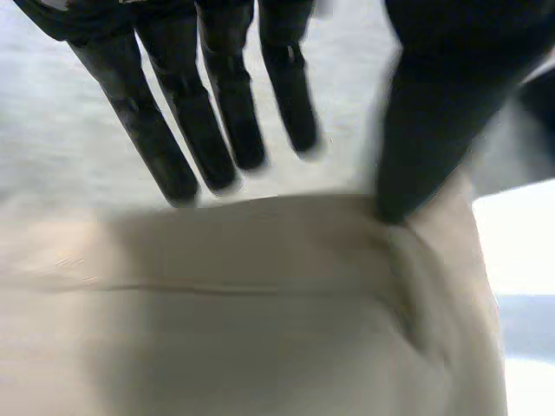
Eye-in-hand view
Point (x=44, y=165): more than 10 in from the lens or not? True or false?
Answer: true
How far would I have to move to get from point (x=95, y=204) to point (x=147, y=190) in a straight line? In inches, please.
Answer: Approximately 3.5 in.
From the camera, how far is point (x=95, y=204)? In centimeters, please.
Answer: Around 57.4 cm.
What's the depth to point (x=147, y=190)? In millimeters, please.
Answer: It's 621 mm away.
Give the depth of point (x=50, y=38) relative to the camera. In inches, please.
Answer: That's 23.7 in.
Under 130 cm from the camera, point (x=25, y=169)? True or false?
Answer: true
